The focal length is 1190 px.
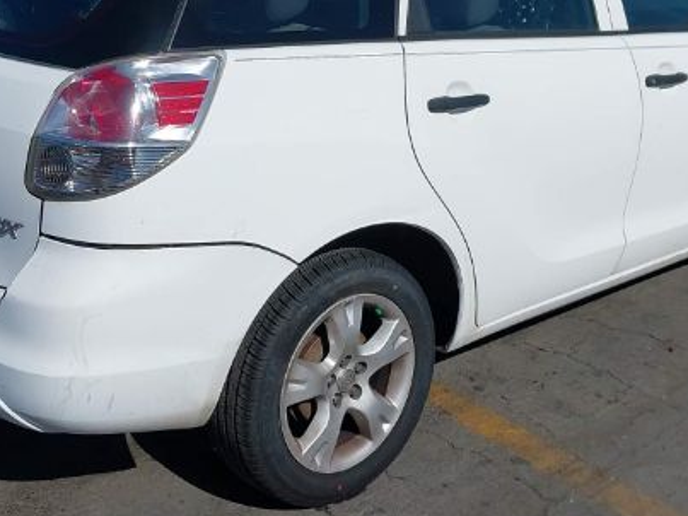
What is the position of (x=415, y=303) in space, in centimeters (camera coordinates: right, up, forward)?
(21, -13, 349)

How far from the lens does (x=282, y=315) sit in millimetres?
3136

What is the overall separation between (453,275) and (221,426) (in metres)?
0.88

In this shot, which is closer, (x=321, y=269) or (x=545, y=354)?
(x=321, y=269)

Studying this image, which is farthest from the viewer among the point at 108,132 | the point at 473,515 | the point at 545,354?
the point at 545,354

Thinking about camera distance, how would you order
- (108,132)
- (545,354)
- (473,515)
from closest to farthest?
1. (108,132)
2. (473,515)
3. (545,354)

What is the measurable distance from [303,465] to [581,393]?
1297 mm

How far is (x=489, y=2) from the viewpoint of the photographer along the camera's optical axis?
145 inches

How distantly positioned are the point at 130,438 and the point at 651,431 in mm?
1720

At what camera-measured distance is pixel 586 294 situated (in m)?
4.22

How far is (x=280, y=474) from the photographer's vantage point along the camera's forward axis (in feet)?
10.8

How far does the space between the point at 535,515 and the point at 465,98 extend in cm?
123

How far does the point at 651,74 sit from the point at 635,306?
1.27 meters

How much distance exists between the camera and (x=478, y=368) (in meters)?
4.42

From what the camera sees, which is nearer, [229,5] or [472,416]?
[229,5]

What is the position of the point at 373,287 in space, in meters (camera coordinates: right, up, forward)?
(0.08, -0.08, 3.34)

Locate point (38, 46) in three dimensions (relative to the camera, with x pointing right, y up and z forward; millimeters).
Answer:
(-794, 548, 3070)

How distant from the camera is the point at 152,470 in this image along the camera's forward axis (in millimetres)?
3696

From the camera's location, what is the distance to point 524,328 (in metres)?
4.77

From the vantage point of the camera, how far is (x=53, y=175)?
2897 millimetres

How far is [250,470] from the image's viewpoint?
3.28 meters

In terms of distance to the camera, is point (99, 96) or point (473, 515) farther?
point (473, 515)

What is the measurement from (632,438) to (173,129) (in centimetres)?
195
